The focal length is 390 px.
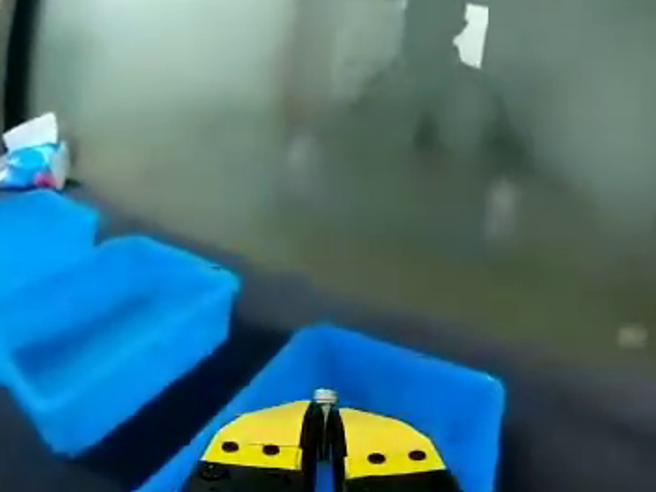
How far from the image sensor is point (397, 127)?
13.03 inches

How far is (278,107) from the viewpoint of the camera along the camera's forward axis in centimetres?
37.4

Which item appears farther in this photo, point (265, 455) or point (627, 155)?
point (627, 155)

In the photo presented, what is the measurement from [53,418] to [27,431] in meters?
0.05

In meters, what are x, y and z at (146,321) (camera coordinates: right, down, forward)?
(-0.141, 0.061, 0.281)

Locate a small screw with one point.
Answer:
[323, 399]

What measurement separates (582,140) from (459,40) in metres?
0.13

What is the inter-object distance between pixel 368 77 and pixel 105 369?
30.3 centimetres

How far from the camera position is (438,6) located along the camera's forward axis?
0.28 meters

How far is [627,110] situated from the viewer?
239mm

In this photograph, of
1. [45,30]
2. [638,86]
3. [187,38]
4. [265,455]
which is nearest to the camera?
[265,455]

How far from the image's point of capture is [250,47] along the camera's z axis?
0.36 m

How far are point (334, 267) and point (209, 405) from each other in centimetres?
21.2

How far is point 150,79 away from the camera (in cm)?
43.8

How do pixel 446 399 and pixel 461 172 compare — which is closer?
pixel 446 399

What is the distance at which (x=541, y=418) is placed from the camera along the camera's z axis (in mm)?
238

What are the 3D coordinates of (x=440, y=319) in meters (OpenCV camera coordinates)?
(0.106, 0.071, 0.360)

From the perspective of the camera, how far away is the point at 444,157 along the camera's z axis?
322 millimetres
